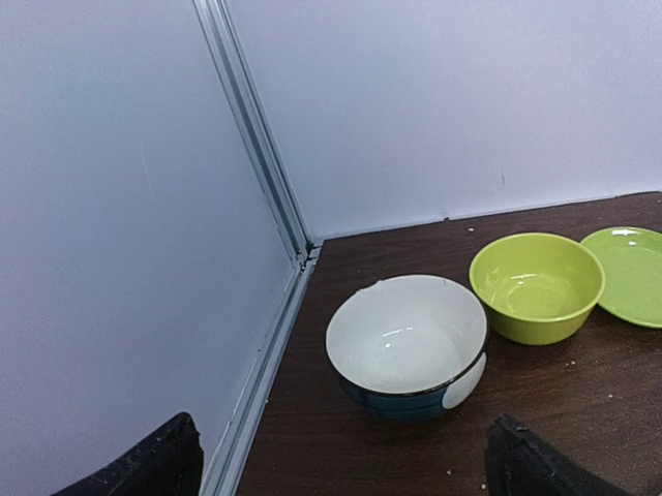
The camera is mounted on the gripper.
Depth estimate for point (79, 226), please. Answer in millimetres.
194 millimetres
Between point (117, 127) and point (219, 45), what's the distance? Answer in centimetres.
21.8 centimetres
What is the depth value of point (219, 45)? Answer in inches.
14.6 inches
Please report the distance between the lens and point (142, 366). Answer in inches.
9.1 inches
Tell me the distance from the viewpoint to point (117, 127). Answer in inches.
9.1 inches
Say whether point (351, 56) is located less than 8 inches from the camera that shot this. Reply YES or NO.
NO
